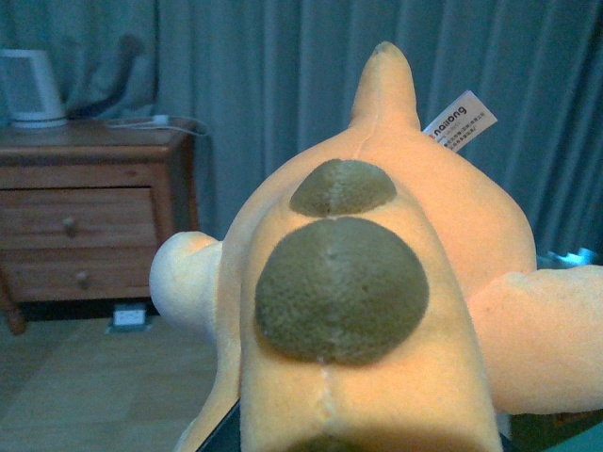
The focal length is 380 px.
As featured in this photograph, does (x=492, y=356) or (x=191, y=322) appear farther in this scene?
(x=191, y=322)

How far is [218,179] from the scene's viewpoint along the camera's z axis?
118.7 centimetres

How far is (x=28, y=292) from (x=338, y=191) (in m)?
1.208

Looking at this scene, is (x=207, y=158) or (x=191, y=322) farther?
(x=207, y=158)

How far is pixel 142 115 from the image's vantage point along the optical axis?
3.637 feet

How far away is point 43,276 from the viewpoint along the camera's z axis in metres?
0.982

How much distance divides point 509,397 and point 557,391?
12 mm

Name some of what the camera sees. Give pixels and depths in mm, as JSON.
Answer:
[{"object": "plush toy", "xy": [367, 282], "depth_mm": 57}]

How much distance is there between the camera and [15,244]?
3.066 feet

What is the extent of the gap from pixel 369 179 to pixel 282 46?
105.5cm

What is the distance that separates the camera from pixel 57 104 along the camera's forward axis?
3.319 ft

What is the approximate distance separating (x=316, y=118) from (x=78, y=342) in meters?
0.902

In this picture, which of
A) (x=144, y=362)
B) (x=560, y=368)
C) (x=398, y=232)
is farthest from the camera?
(x=144, y=362)

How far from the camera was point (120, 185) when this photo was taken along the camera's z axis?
0.893 metres

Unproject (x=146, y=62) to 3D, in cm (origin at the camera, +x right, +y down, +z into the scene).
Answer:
(-43.6, -47.1, 104.5)

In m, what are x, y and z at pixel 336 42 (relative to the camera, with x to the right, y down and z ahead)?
(0.093, -0.495, 0.985)

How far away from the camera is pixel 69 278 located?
988mm

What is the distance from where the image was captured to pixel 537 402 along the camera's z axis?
0.316 feet
